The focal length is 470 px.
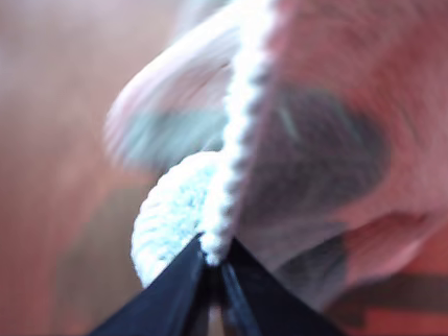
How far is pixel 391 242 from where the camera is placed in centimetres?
18.3

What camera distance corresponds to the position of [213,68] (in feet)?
0.690

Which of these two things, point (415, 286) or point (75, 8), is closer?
point (415, 286)

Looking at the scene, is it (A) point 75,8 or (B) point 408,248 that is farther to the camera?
(A) point 75,8

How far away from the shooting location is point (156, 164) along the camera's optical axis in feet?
0.766

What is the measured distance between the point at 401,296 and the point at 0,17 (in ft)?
0.862

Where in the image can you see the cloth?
(357, 45)

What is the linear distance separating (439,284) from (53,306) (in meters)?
0.181

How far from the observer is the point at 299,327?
8.4 cm

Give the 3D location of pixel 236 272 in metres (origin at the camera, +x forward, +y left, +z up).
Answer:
(0.106, -0.003, -0.023)

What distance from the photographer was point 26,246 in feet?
0.830

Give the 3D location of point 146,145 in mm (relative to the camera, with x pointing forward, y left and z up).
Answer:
(237, 39, 11)

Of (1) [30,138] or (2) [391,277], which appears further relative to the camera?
(1) [30,138]

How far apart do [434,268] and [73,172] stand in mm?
176

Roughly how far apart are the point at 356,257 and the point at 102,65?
161 millimetres

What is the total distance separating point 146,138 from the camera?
9.35 inches

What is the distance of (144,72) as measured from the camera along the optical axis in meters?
0.243

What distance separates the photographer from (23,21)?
0.271m
